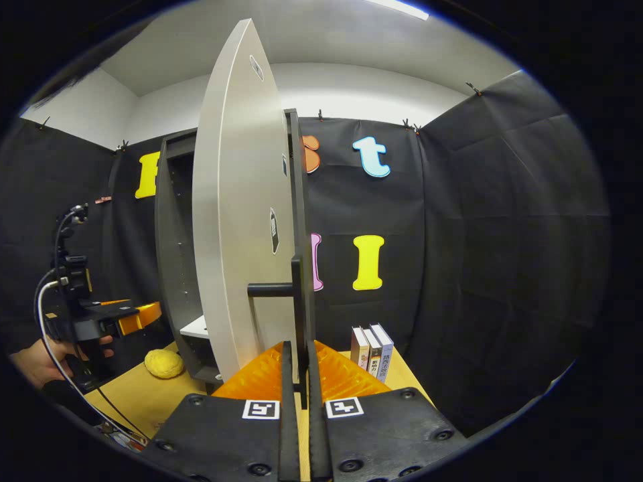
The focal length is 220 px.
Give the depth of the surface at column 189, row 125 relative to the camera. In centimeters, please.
88.2 centimeters
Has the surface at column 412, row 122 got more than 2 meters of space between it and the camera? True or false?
false
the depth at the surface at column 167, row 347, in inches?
30.1 inches
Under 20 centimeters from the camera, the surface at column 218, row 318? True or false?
true
